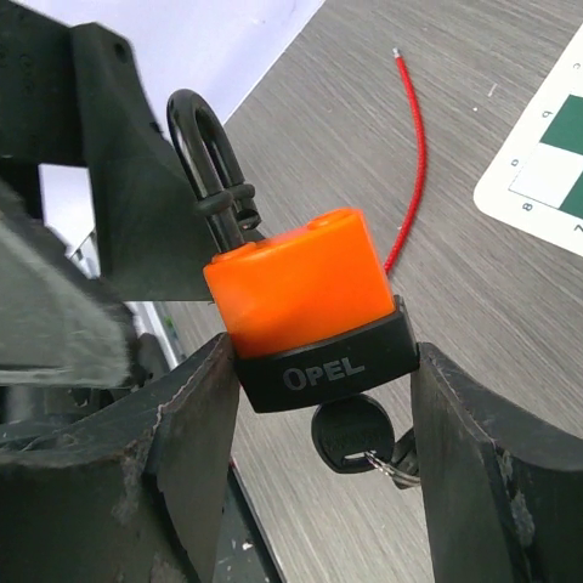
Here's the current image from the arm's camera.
How far is the padlock at [310, 309] from the end of the gripper fingers?
A) 2.5 centimeters B) 5.3 centimeters
=> A
How far is the black shackle from the end of the gripper fingers?
A) 23.0 centimeters B) 5.2 centimeters C) 10.9 centimeters
=> B
How far is the key at [354, 430] from the end of the gripper fingers?
A) 1.2 centimeters B) 2.3 centimeters
=> B
